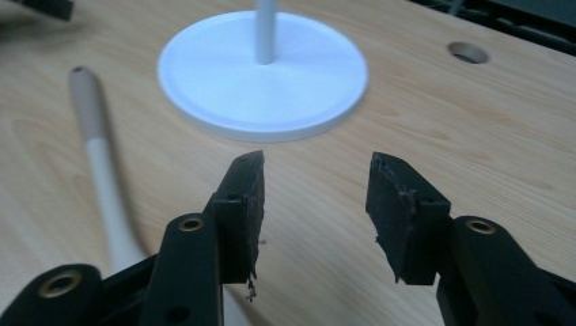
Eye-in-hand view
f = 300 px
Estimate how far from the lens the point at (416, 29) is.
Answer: 0.389 m
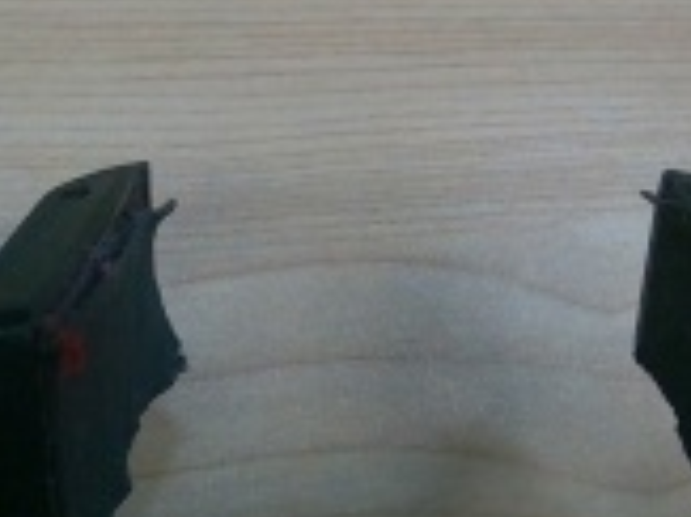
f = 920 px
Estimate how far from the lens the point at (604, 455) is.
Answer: 0.123 m
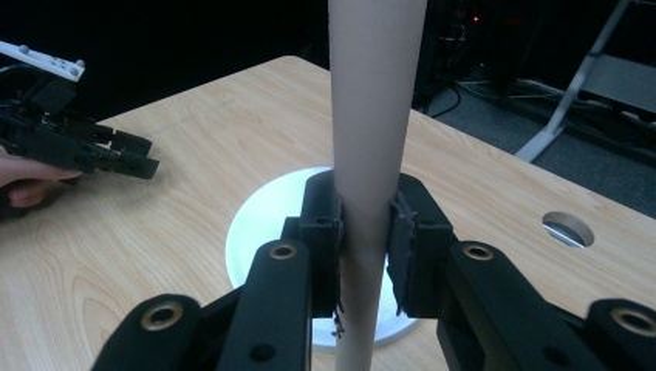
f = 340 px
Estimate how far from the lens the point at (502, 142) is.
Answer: 1.519 m
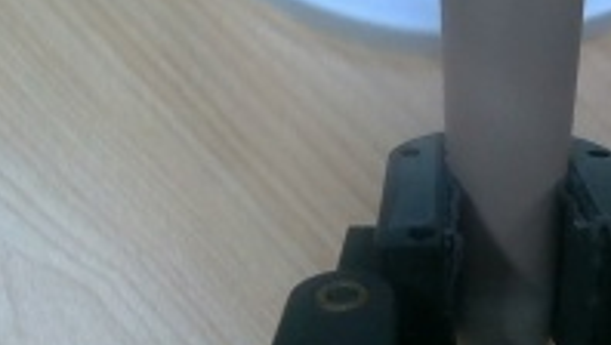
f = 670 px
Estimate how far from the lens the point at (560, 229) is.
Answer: 0.085 m
